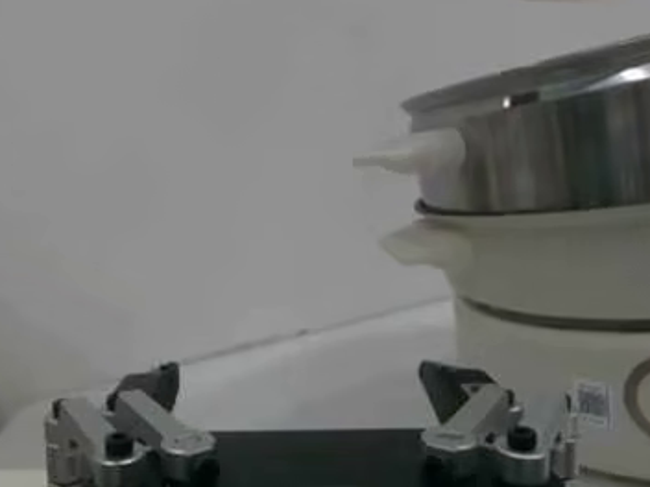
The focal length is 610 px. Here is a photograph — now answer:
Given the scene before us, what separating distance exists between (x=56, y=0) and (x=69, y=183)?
0.20 metres

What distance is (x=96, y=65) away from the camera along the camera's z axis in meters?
0.65

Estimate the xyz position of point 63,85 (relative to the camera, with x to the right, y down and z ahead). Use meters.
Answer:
(-0.291, -0.176, 0.650)

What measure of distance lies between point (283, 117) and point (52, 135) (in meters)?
0.26

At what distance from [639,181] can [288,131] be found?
0.45 meters

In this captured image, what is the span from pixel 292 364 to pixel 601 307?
379 mm

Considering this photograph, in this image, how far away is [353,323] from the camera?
727 millimetres

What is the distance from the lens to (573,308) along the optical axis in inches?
12.71

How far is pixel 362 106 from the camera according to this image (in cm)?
69.2

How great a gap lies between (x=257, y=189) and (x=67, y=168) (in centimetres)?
21.8

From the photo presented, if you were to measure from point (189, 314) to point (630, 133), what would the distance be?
53.3cm

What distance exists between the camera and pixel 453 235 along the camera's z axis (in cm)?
37.1

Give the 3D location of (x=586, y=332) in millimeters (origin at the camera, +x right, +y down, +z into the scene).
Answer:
(130, 45, 321)

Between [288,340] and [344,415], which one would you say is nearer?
[344,415]

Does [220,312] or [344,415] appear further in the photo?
[220,312]

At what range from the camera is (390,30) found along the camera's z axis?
0.68m

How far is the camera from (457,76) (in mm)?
700

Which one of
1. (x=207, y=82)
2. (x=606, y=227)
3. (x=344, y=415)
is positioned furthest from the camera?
(x=207, y=82)

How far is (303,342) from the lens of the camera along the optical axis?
69.7 centimetres

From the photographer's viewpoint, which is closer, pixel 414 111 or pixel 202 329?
pixel 414 111

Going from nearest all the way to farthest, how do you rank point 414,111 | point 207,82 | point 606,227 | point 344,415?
point 606,227 < point 414,111 < point 344,415 < point 207,82

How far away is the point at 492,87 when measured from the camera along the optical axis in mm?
328

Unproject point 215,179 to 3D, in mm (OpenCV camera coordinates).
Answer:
(-127, -73, 687)
